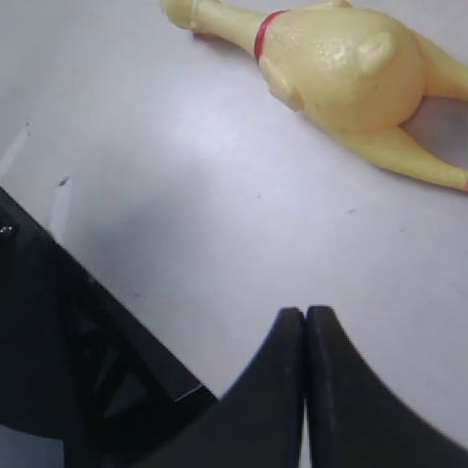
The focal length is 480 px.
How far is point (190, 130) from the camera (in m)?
0.43
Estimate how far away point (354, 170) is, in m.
0.35
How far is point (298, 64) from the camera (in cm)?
32.3
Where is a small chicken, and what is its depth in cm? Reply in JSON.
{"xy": [347, 65], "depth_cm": 29.3}
